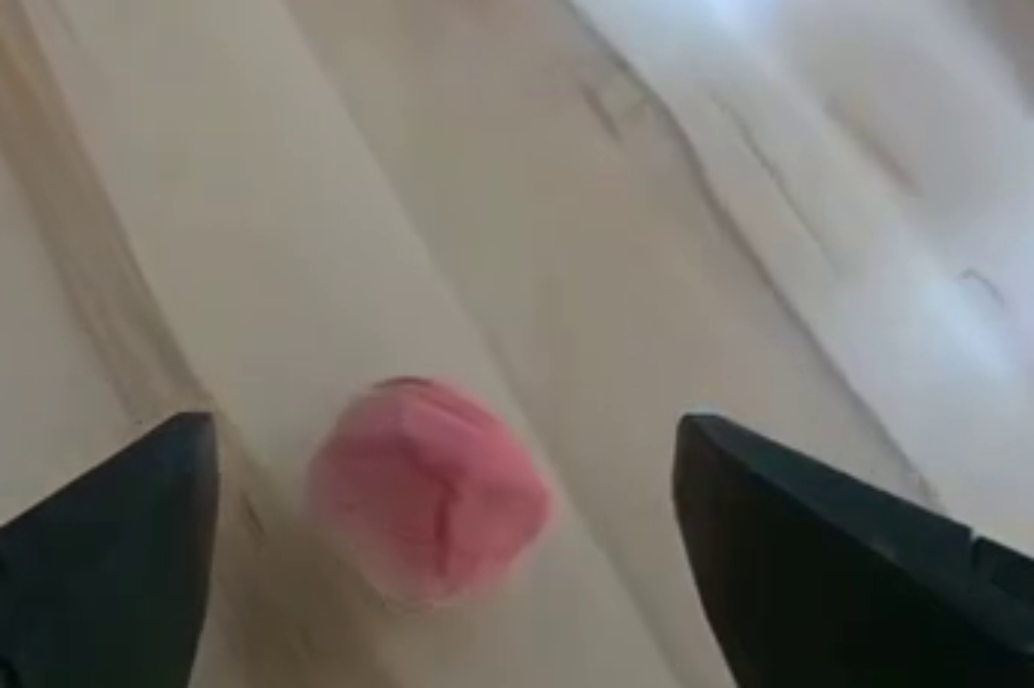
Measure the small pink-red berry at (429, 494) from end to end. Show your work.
Actual span: about 2.9 cm
Edges: (344, 409), (507, 572)
Apparent span = sqrt((507 - 344)^2 + (572 - 409)^2) = 231 px
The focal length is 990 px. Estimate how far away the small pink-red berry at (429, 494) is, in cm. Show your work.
Distance from the camera = focal length * actual span / apparent span = 990 * 2.9 / 231 = 12.4 cm
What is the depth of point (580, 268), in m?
0.165
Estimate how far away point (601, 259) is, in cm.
16.7
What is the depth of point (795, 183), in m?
0.180
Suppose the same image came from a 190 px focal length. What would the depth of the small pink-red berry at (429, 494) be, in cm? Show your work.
Distance from the camera = focal length * actual span / apparent span = 190 * 2.9 / 231 = 2.4 cm
